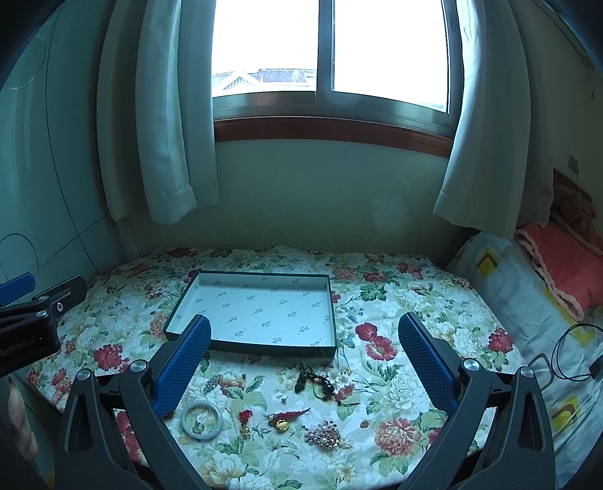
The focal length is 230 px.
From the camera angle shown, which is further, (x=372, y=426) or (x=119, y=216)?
(x=119, y=216)

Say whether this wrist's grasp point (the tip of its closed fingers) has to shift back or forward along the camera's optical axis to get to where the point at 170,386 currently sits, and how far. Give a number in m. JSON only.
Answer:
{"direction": "back", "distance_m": 0.059}

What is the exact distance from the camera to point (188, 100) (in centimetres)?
47.1

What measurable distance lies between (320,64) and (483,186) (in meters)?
0.659

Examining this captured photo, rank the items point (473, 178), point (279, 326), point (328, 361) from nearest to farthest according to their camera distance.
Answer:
point (328, 361), point (279, 326), point (473, 178)

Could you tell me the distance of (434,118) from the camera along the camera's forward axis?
675mm

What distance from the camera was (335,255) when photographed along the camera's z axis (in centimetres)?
72.8

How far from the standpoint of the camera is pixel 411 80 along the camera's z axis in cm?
61.6

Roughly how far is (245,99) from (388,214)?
26.19 inches

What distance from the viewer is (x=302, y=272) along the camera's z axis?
621 mm

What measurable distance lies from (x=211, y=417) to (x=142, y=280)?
0.465 metres

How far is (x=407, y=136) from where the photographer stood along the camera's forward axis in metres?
0.623

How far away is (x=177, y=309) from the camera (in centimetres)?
43.4

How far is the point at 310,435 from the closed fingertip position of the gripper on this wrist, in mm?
258

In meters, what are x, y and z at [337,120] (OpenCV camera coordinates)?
(0.100, -0.395, 0.608)

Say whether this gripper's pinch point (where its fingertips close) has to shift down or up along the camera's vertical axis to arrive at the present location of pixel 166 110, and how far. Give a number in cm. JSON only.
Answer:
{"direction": "up", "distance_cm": 39.3}

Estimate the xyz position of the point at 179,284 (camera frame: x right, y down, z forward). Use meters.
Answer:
(-0.333, 0.086, 0.552)

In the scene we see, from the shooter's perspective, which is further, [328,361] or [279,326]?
[279,326]

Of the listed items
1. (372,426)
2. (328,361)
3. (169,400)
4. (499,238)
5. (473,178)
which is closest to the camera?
(169,400)

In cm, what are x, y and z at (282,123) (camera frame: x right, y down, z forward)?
(-6.4, -38.3, 61.3)

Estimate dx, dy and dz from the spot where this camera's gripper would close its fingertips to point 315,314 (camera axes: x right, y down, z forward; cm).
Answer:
(2.3, 9.6, 35.3)

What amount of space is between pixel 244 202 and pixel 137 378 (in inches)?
28.43

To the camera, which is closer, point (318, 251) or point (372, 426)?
point (372, 426)

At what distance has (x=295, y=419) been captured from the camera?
11.06 inches

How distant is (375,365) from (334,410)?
0.382 ft

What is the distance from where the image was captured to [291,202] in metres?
0.741

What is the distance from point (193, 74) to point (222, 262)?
0.575 m
